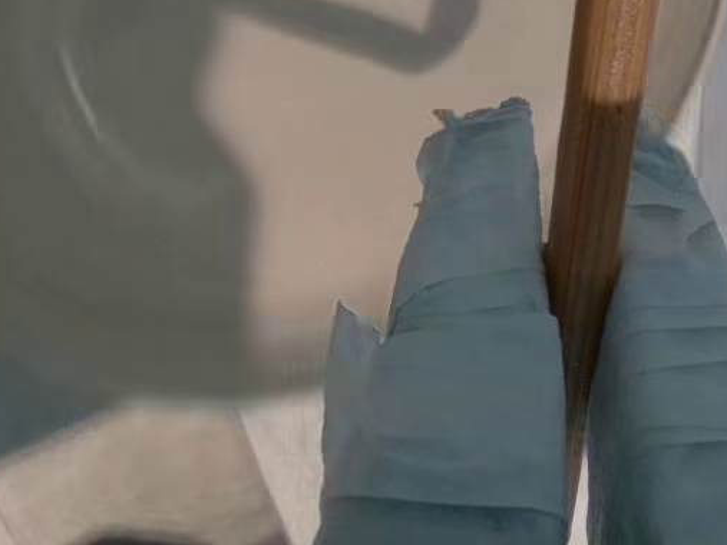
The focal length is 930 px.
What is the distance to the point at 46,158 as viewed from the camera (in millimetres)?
239

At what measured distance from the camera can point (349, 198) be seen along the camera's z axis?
0.261m

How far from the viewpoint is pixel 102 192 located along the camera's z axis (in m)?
0.247

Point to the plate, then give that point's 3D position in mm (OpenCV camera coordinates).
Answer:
(20, 147), at (-83, -31, 235)

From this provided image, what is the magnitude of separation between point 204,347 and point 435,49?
0.341 ft

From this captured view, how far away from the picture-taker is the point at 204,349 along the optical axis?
0.265 metres

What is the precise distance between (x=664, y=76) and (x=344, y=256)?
10.4 cm

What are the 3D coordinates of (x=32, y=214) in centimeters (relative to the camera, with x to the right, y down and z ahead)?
(-8.2, -1.5, 24.2)

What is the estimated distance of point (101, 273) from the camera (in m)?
0.255

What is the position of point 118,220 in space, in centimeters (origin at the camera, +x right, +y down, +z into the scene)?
(-6.4, -1.4, 25.1)

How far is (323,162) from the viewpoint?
25.5cm

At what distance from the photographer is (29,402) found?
26.7 centimetres

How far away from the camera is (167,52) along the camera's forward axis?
233mm
